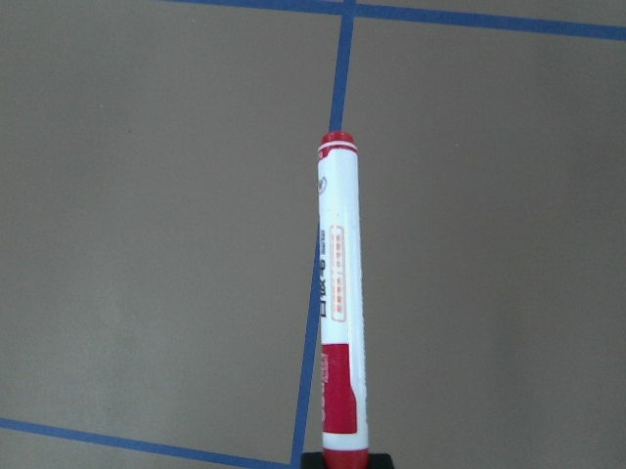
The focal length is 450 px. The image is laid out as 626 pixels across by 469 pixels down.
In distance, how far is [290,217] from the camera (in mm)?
384

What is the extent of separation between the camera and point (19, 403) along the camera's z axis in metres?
0.431

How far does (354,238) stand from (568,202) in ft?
0.939

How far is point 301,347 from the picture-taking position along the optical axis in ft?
1.307

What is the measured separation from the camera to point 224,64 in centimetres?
37.2

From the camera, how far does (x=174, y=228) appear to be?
15.51 inches

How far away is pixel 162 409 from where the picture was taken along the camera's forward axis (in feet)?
1.372

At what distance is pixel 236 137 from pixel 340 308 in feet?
0.875

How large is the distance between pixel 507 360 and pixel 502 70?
0.236 m

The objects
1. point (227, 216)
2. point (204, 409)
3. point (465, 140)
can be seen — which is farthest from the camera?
point (204, 409)

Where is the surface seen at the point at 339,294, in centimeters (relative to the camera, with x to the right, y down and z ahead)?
(0.9, 1.9, 14.6)

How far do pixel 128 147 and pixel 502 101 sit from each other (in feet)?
1.015

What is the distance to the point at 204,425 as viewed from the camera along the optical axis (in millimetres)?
416

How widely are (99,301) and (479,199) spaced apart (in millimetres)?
342

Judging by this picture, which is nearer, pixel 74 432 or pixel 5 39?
pixel 5 39

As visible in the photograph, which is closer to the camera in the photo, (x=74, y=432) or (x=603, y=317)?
(x=603, y=317)

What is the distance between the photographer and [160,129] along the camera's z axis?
0.384m

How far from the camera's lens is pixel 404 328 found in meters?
0.387

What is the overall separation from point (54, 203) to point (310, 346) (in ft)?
0.850

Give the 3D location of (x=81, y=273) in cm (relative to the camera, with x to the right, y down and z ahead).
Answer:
(-20.8, 3.3, 40.7)

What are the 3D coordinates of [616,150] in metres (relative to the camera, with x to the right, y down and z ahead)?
(0.238, -0.067, 0.354)

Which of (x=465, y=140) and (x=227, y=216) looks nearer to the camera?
(x=465, y=140)

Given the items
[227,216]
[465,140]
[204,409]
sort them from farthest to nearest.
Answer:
[204,409] > [227,216] > [465,140]
